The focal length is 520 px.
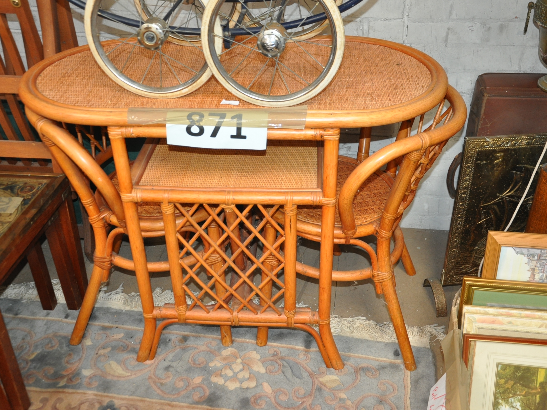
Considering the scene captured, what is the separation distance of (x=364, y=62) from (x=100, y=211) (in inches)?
31.3

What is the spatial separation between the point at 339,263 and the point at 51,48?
3.82ft

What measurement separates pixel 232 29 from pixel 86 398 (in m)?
1.05

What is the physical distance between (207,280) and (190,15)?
87cm

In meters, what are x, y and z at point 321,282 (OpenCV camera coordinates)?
(0.12, 0.20, 1.33)

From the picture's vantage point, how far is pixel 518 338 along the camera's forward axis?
47.7 inches

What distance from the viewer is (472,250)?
1.66 m

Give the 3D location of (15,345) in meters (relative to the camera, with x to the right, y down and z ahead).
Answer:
(-0.78, 0.42, 1.58)

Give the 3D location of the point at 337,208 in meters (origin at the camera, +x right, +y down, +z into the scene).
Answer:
(0.17, 0.01, 1.37)

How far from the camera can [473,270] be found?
1.71 m

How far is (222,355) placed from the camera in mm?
1550

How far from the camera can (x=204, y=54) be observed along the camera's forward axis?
1.14 m

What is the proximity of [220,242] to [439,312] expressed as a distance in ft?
2.50

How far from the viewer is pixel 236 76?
1.24m

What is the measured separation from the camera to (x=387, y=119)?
1.09m

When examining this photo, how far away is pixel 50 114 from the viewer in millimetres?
1122

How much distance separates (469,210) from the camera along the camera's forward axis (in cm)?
157

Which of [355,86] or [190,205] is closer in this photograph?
[355,86]

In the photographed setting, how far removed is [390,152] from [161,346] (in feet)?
3.03

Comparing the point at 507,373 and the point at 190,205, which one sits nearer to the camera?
the point at 507,373

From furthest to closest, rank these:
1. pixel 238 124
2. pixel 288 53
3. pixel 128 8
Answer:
pixel 128 8 > pixel 288 53 > pixel 238 124

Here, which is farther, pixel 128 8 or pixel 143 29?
pixel 128 8

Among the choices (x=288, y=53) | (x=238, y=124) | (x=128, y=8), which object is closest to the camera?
(x=238, y=124)
